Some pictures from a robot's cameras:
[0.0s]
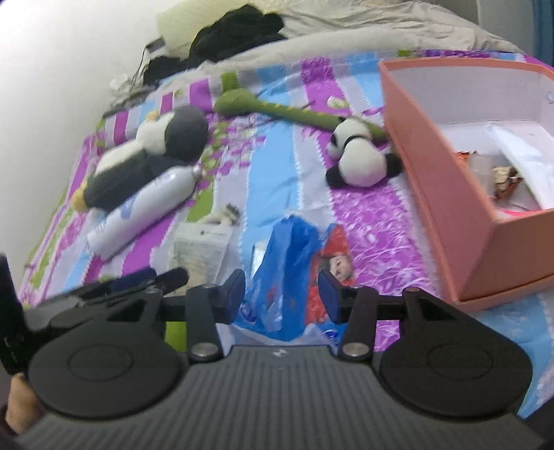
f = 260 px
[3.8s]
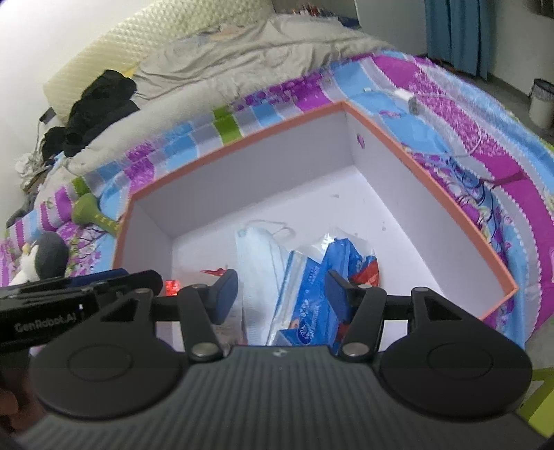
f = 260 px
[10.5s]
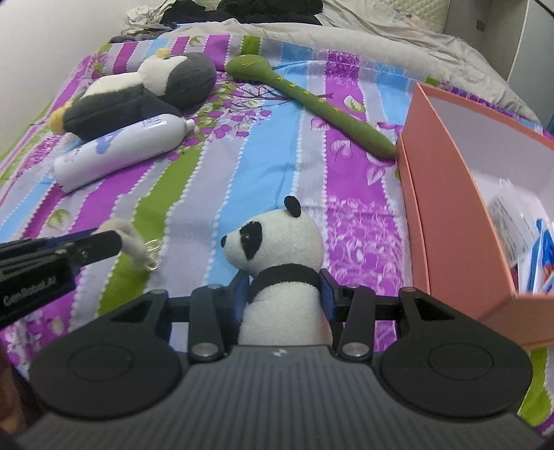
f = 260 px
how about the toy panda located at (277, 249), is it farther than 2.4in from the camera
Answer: Yep.
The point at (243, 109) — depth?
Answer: Approx. 17.0in.
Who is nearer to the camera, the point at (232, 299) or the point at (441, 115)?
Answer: The point at (232, 299).
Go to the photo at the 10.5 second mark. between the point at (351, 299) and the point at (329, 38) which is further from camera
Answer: The point at (329, 38).
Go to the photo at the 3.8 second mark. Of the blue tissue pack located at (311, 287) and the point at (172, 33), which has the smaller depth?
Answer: The blue tissue pack located at (311, 287).
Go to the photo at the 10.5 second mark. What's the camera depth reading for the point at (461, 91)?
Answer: Approx. 19.6in.
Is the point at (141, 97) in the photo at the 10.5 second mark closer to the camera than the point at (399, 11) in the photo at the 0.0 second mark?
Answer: Yep.
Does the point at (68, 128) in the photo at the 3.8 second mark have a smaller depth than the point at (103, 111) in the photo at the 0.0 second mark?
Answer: Yep.
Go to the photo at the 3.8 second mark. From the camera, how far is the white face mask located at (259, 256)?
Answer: Approx. 11.1in.
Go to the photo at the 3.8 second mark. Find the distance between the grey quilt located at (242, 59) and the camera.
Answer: Approx. 27.9in.
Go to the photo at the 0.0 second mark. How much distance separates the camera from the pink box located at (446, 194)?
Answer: Approx. 6.2in.
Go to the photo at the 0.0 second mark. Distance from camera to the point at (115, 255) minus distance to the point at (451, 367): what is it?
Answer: Approx. 12.4in.
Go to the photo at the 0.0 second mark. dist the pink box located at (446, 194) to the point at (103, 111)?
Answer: Approx. 78.1in.
